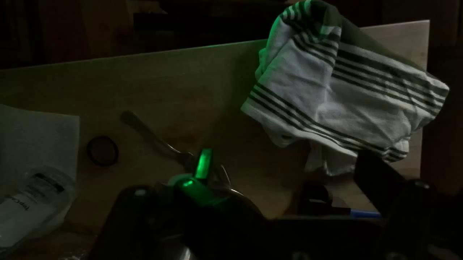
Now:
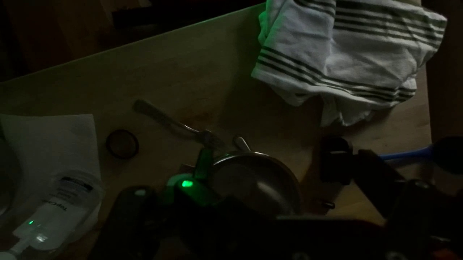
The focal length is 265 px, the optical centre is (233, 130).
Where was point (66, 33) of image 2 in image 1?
[87, 25]
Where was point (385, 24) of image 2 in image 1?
[384, 82]
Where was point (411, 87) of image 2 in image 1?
[403, 150]
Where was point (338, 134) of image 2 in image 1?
[320, 181]
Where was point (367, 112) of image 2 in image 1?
[353, 166]
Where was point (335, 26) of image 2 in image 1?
[333, 75]
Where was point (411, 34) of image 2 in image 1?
[410, 97]
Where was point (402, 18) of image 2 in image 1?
[403, 79]
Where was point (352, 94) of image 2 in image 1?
[340, 145]
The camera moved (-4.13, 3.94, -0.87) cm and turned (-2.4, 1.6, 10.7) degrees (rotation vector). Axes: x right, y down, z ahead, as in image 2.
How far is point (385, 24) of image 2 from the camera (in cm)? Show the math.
Same point in image 1: (384, 82)
Lens distortion: small
Without the rotation = (384, 82) rotated by (2.4, -1.6, -10.7) degrees = (363, 45)
Parallax in x = 363 - 385 = -22 px
Pixels from centre = 363 - 233 = 130 px
Depth = (focal length * move right - pixels from centre * move ahead) / parallax = (265 * (-4.13) - 130 * (-0.87)) / (-22) = (-1094.45 - (-113.1)) / (-22) = -981.35 / (-22) = 44.6 cm
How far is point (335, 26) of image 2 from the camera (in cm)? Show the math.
Same point in image 1: (333, 75)
Lens distortion: small
Without the rotation = (333, 75) rotated by (2.4, -1.6, -10.7) degrees = (313, 47)
Parallax in x = 313 - 335 = -22 px
Pixels from centre = 313 - 233 = 80 px
Depth = (focal length * move right - pixels from centre * move ahead) / parallax = (265 * (-4.13) - 80 * (-0.87)) / (-22) = (-1094.45 - (-69.6)) / (-22) = -1024.85 / (-22) = 46.6 cm
